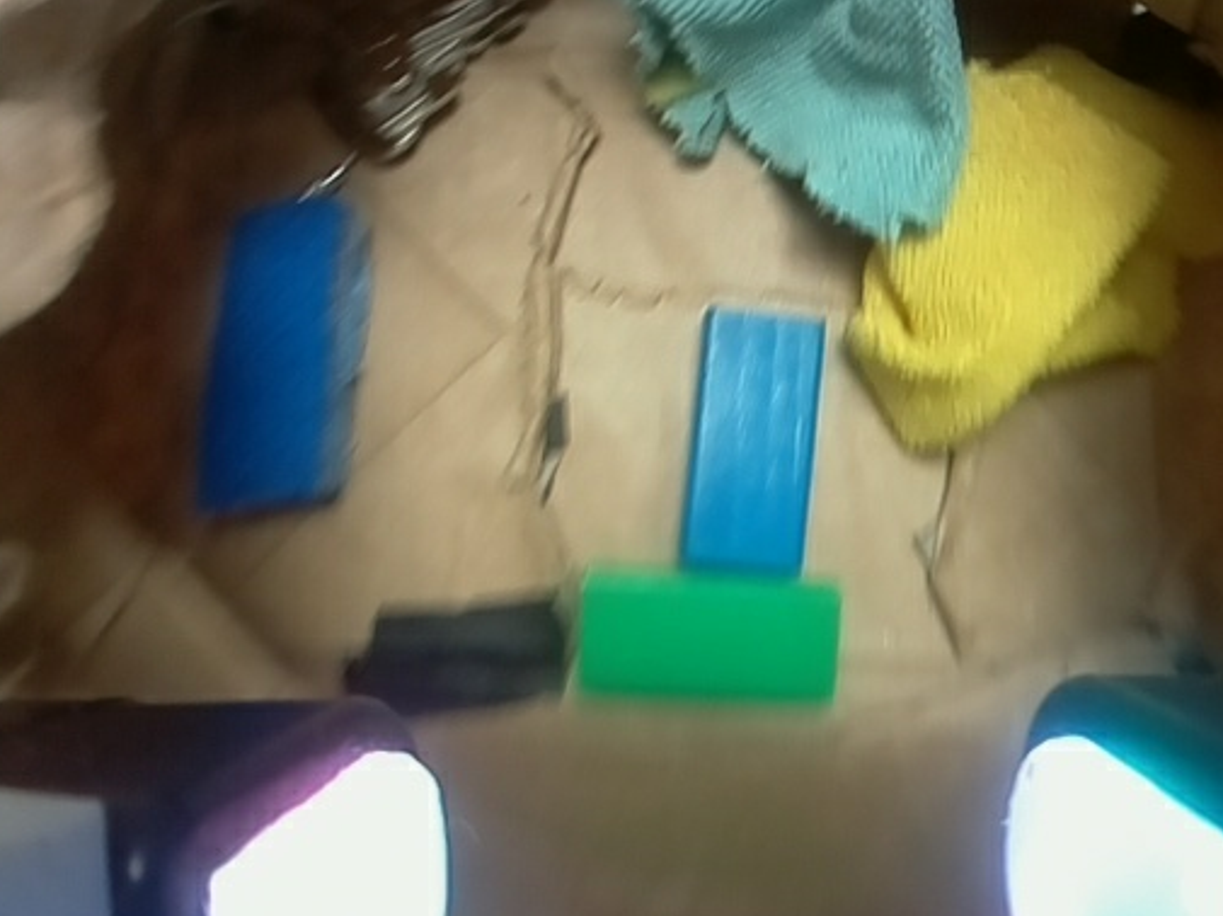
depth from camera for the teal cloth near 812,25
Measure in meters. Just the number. 0.175
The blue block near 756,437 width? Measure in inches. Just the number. 1.1
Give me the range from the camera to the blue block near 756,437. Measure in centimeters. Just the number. 18.9
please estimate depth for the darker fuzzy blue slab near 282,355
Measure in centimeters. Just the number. 18.0
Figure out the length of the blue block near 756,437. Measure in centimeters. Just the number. 6.2
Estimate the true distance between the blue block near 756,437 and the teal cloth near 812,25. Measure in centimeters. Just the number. 9.3
